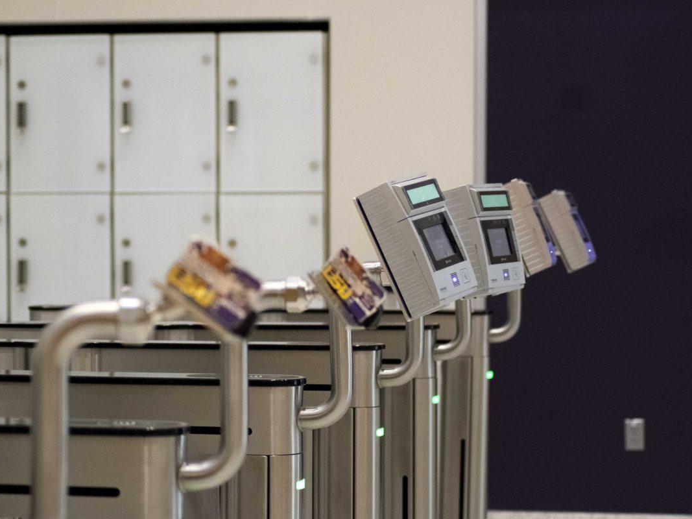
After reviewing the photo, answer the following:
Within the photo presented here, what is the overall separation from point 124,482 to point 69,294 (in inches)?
279

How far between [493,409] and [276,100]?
1.89m

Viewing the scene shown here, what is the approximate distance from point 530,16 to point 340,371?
6.29m

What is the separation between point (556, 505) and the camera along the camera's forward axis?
10258mm

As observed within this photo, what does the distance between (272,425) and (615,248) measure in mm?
6386

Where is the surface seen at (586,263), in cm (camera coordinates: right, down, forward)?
(89, 1, 765)

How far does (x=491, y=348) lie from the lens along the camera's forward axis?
10245mm

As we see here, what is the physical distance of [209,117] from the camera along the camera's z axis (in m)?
9.93

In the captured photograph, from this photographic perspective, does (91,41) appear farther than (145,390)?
Yes

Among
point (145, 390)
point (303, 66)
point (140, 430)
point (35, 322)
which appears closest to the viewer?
point (140, 430)

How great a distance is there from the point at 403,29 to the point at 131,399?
600 cm

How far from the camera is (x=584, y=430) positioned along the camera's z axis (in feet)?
33.4

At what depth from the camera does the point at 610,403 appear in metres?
10.2

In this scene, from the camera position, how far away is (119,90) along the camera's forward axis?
393 inches

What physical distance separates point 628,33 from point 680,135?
0.57 m

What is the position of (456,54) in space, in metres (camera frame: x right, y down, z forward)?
(0.53, -0.98, 9.83)

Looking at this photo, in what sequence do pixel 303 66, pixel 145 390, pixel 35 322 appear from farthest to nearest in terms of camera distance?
pixel 303 66 → pixel 35 322 → pixel 145 390

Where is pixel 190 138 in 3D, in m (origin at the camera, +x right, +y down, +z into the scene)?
(-0.75, -0.58, 9.95)

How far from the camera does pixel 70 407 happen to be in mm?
4113

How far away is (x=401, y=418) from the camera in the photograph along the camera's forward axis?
6.41 meters

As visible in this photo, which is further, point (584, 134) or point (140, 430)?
point (584, 134)

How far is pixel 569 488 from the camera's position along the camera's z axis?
10.3m
